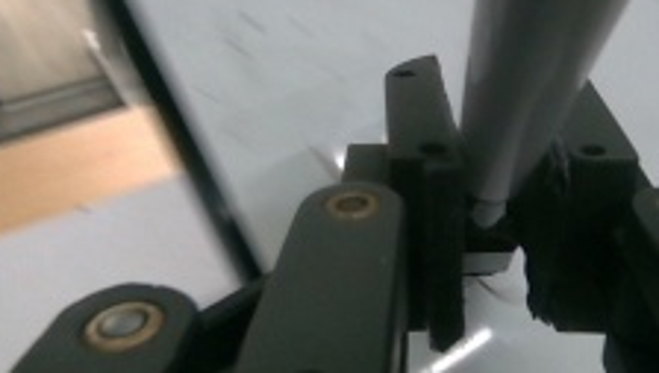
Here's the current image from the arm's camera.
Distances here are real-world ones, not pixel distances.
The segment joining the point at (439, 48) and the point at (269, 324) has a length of nine centimetres.
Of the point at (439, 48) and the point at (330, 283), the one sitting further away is the point at (439, 48).
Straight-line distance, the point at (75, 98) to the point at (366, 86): one hundred forty-three centimetres.
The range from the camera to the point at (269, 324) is six centimetres.
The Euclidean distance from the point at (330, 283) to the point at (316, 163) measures five centimetres.
